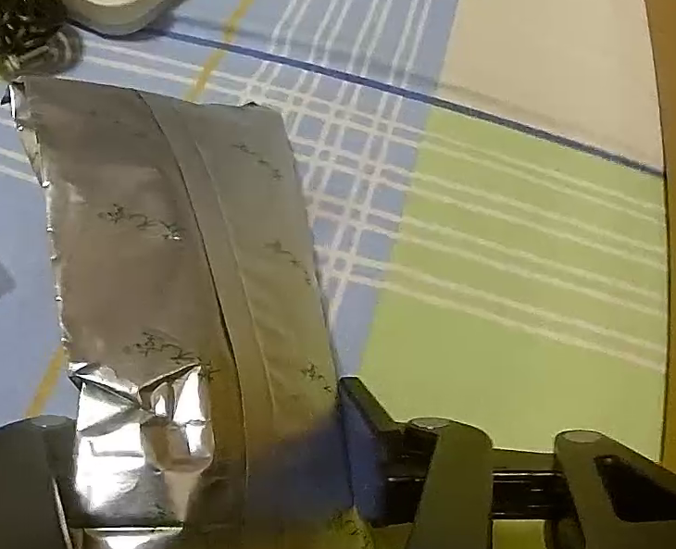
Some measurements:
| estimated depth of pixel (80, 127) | 0.133 m |
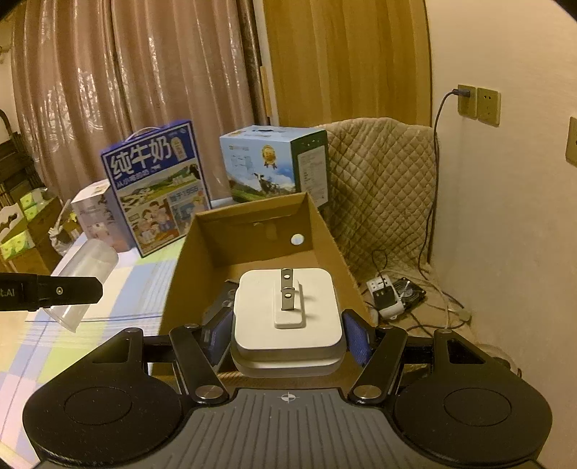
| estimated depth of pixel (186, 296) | 0.355 m |
